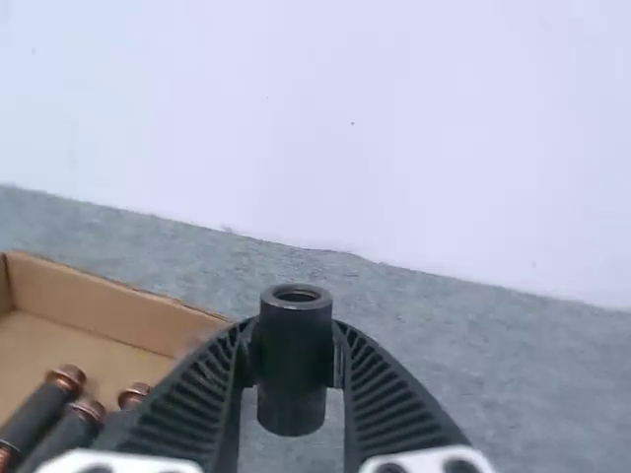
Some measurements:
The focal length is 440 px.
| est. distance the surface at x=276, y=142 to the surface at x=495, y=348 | 26.1cm |
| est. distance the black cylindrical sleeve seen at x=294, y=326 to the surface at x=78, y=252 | 29.2cm |
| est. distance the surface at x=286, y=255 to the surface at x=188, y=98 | 16.2cm |
